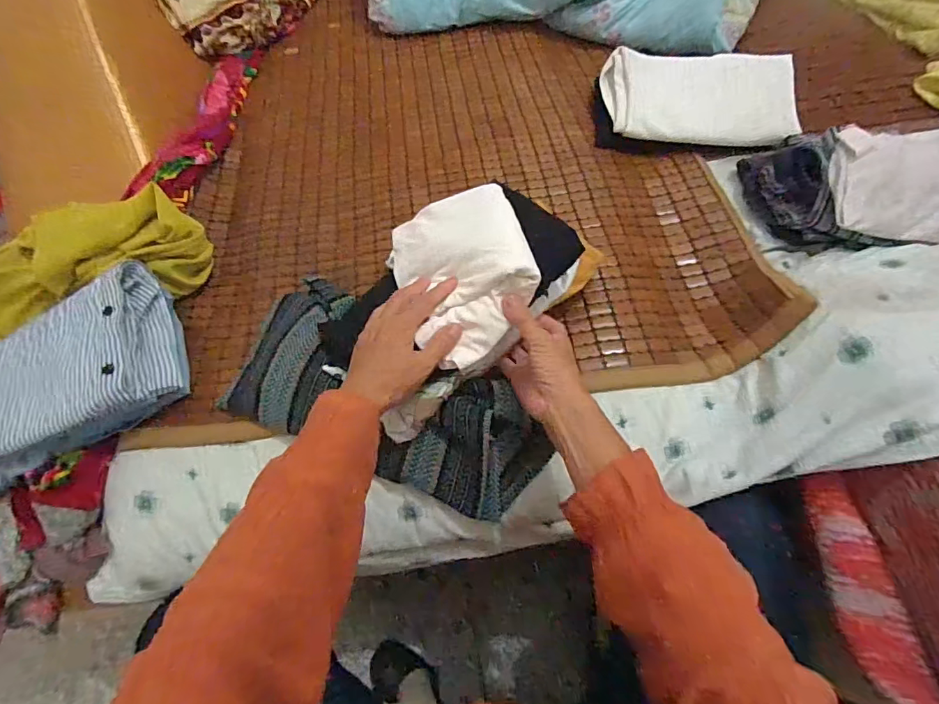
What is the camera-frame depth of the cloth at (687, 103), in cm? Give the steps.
Opposite edges: (599, 94), (795, 103)
Physical size across the view ≈ 28.9 cm
Size in pixels = sqrt((795 - 599)^2 + (103 - 94)^2) = 196 px
Focal length ≈ 490 px
Distance = focal length * physical size / size in pixels = 490 * 28.9 / 196 = 72.2 cm
